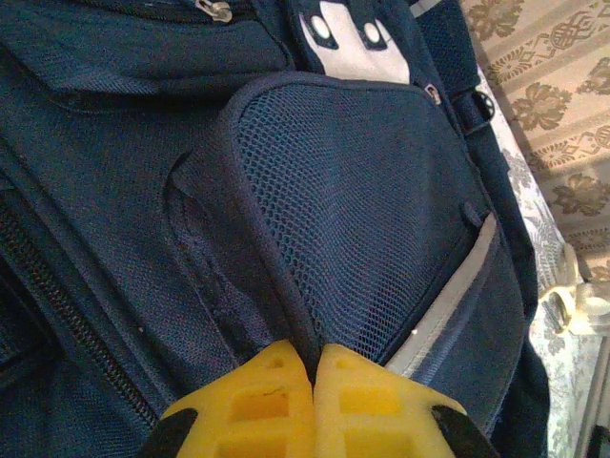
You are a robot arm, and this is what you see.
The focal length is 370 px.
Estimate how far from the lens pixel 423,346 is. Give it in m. 0.134 meters
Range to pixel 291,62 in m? 0.185 meters
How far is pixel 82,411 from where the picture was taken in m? 0.112 meters
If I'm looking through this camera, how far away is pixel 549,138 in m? 0.515 meters
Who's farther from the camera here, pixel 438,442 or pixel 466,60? Pixel 466,60
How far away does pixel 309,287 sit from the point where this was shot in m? 0.101 meters
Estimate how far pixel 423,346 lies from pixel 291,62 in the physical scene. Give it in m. 0.145 meters
